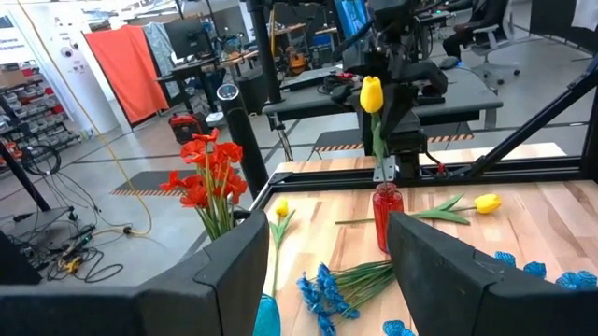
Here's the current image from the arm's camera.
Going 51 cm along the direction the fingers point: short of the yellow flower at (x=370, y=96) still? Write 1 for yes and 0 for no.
0
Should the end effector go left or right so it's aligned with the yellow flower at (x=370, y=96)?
right
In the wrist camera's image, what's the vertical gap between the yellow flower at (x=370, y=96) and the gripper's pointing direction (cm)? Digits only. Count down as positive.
-1.2
